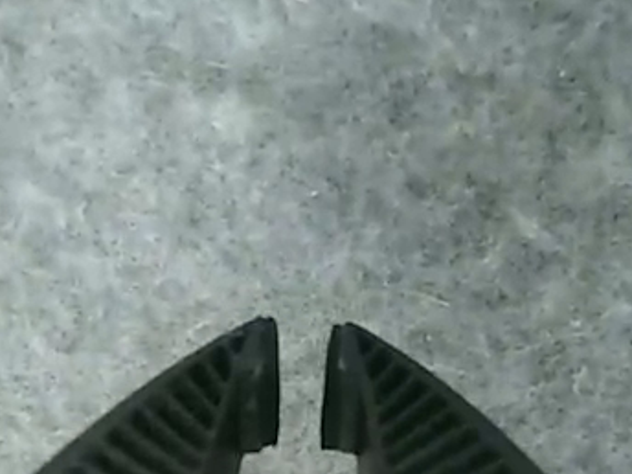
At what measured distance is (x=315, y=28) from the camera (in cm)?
14.0

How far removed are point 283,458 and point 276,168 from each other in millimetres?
55

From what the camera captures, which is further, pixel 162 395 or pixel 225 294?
pixel 225 294

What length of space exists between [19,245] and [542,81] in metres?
0.096

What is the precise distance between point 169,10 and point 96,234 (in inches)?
1.63

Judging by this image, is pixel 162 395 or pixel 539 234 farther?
pixel 539 234

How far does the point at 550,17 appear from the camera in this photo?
13.8 centimetres

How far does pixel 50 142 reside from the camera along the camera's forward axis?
0.479 feet

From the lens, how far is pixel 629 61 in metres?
0.139

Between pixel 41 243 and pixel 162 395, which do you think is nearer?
pixel 162 395

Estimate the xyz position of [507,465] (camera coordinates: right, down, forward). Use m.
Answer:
(0.022, 0.027, 0.096)

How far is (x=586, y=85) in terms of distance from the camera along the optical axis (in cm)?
14.0

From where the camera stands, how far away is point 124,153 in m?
0.146

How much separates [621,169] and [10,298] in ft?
0.365

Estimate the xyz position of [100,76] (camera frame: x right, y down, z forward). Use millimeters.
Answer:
(-37, -28, 143)

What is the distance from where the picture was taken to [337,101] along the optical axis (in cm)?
14.2

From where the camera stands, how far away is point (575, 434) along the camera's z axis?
0.154 m

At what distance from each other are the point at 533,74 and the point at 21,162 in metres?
0.090

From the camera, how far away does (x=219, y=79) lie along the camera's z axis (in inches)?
5.60

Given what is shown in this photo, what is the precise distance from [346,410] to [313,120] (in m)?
0.052

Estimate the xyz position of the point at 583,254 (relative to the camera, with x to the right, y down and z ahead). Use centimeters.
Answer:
(4.8, 0.3, 14.6)
